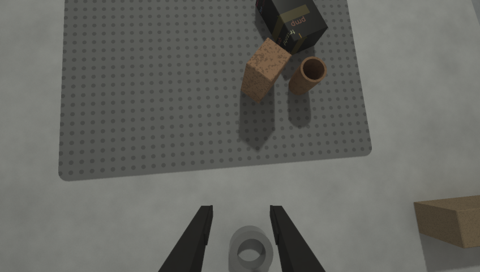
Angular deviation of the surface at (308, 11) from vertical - 90 deg
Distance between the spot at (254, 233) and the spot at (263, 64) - 18 cm
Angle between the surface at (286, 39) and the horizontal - 90 deg
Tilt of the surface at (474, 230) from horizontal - 0 deg
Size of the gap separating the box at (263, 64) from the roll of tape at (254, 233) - 15 cm
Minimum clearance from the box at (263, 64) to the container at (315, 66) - 2 cm
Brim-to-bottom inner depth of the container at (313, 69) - 4 cm
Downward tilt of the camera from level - 81 deg
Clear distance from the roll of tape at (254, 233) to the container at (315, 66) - 18 cm
